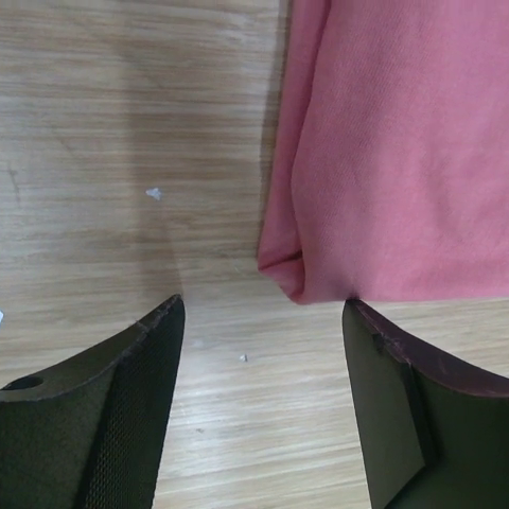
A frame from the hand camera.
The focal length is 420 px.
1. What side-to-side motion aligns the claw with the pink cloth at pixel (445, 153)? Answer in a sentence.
Lining my fingers up with the pink cloth at pixel (445, 153) takes a sideways move of 5.6 cm right.
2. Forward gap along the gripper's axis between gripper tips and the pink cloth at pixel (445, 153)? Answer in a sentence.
The gripper's remaining advance to be level with the pink cloth at pixel (445, 153) is 2.4 cm.
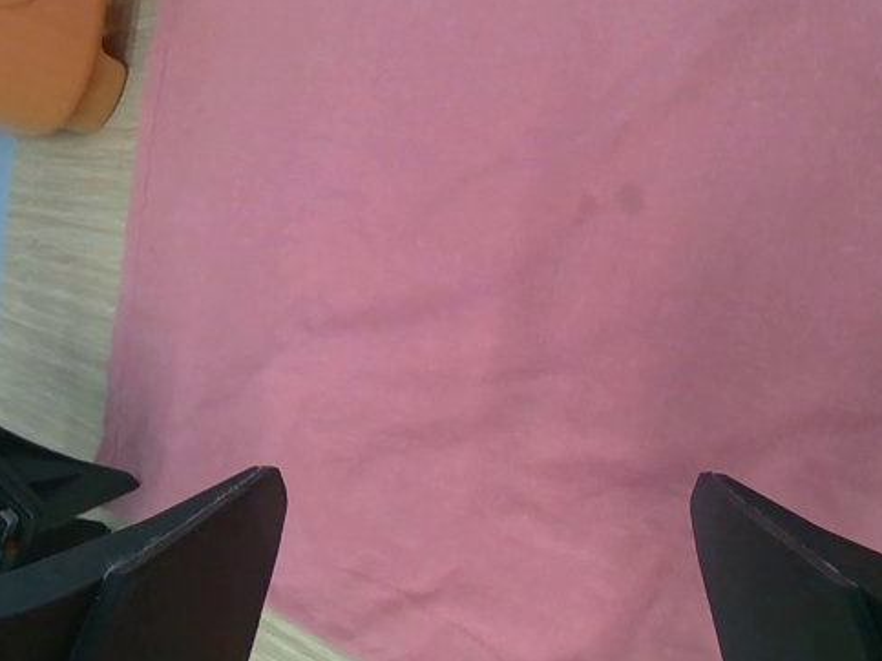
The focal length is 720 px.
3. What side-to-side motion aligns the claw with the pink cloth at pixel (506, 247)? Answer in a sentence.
Lining my fingers up with the pink cloth at pixel (506, 247) takes a sideways move of 0.7 cm right.
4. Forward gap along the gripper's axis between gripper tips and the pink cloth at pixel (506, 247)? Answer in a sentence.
The gripper's remaining advance to be level with the pink cloth at pixel (506, 247) is 17.7 cm.
